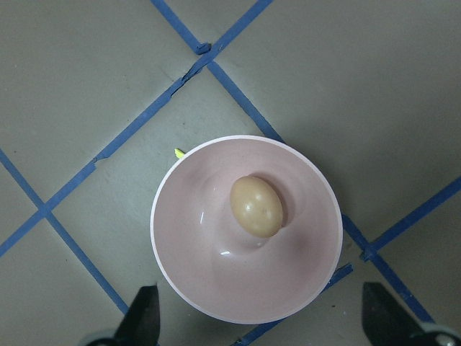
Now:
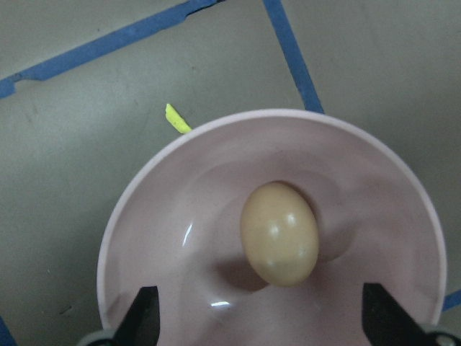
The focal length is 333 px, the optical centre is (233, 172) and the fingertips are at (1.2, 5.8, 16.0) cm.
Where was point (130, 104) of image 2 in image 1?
[155, 155]
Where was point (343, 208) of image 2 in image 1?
[294, 185]
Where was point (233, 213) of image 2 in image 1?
[228, 200]
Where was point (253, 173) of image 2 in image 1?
[231, 174]
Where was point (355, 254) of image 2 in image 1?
[308, 211]
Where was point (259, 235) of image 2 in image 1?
[240, 209]
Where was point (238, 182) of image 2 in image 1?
[225, 181]
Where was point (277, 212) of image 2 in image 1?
[249, 193]
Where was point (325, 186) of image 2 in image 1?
[276, 172]
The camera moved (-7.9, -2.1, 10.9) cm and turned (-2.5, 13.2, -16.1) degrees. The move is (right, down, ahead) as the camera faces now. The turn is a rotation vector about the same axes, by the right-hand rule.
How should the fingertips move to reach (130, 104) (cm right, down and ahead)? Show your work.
In image 1: (155, 155)
Lens distortion: small
With the camera's turn undone = (155, 155) rotated by (2.5, -13.2, 16.1) degrees = (79, 104)
Disparity in x = 79 - 130 = -51 px
Pixels from centre = 79 - 233 = -154 px
Depth = (focal length * move right - pixels from centre * move ahead) / disparity = (333 * (-7.9) - (-154) * 10.9) / (-51) = (-2630.7 - (-1678.6)) / (-51) = -952.1 / (-51) = 18.7 cm
Right of the camera = (x - centre x) * depth / focal length = (130 - 233) * 18.7 / 333 = -5.8 cm
Down from the camera = (y - centre y) * depth / focal length = (104 - 172) * 18.7 / 333 = -3.8 cm
Offset = (right, down, depth) - fingertips = (-5.8, -3.8, 18.7) - (1.2, 5.8, 16.0) = (-7.0, -9.6, 2.7) cm
Between the fingers? no
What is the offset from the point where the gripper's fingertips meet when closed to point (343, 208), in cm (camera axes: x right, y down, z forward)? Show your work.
In image 1: (294, 185)
Lens distortion: small
With the camera's turn undone = (294, 185) rotated by (2.5, -13.2, 16.1) degrees = (214, 176)
Disparity in x = 214 - 343 = -129 px
Pixels from centre = 214 - 233 = -19 px
Depth = (focal length * move right - pixels from centre * move ahead) / disparity = (333 * (-7.9) - (-19) * 10.9) / (-129) = (-2630.7 - (-207.1)) / (-129) = -2423.6 / (-129) = 18.8 cm
Right of the camera = (x - centre x) * depth / focal length = (343 - 233) * 18.8 / 333 = 6.2 cm
Down from the camera = (y - centre y) * depth / focal length = (208 - 172) * 18.8 / 333 = 2.0 cm
Offset = (right, down, depth) - fingertips = (6.2, 2.0, 18.8) - (1.2, 5.8, 16.0) = (5.0, -3.8, 2.8) cm
Between the fingers? no
